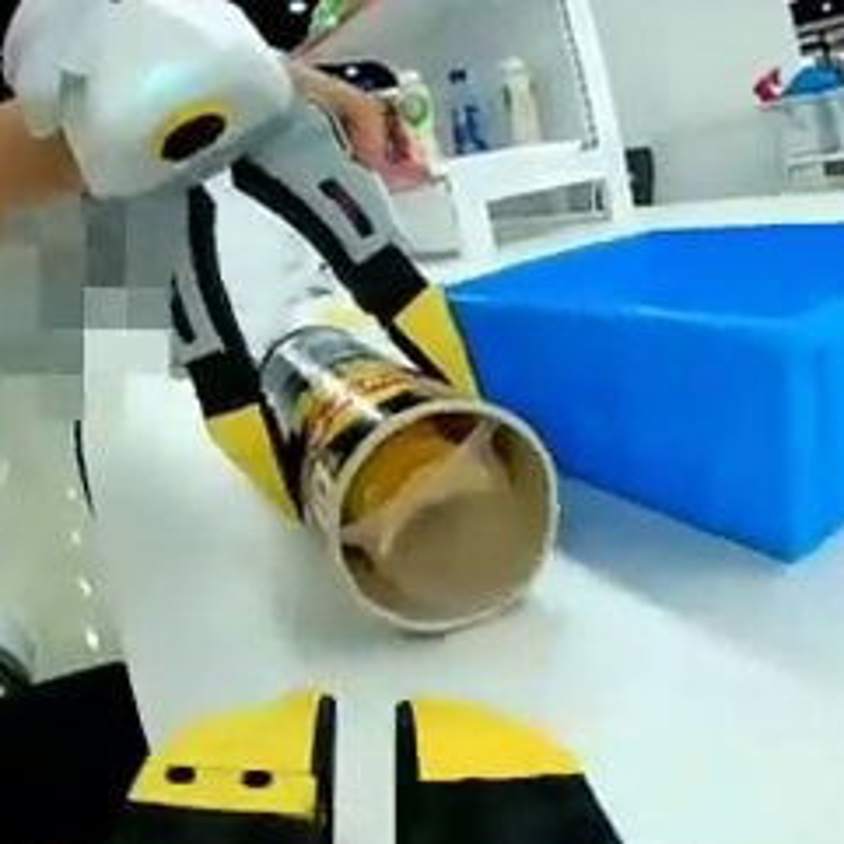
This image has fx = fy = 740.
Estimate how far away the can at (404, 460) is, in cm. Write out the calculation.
True span ~ 6.5 cm
Endpoints: (343, 579), (444, 383)
Span in the image = sqrt((444 - 343)**2 + (579 - 383)**2) = 220 px
Distance from the camera = focal length * true span / span in the image = 740 * 6.5 / 220 = 21.9 cm
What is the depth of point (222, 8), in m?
0.226
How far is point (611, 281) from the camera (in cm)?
40.7
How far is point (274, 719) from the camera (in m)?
0.095
